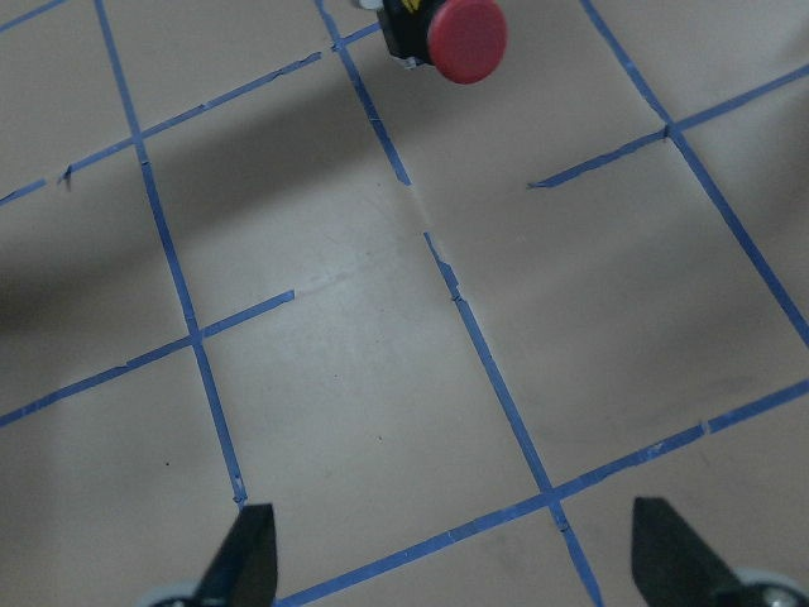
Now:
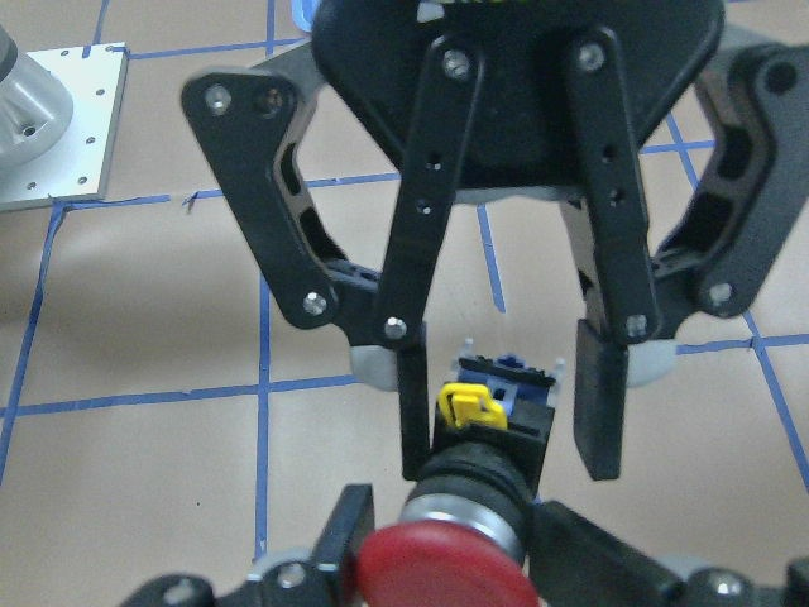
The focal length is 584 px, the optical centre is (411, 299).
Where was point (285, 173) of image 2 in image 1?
moved
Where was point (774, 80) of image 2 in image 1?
moved
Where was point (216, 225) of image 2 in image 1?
[100, 193]
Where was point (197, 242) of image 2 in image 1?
[87, 216]
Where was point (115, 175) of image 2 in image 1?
out of view
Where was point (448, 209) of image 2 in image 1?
moved
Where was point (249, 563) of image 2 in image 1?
[232, 502]
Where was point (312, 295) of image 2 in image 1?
moved
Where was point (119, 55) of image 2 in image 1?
out of view
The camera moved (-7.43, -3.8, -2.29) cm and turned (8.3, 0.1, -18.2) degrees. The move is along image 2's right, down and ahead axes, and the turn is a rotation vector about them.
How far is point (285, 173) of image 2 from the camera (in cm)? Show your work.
Same point in image 1: it moved, so can't triangulate
Depth by eye ≈ 13.6 cm
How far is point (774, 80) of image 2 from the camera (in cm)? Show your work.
Same point in image 1: it moved, so can't triangulate
Depth by eye ≈ 11.5 cm
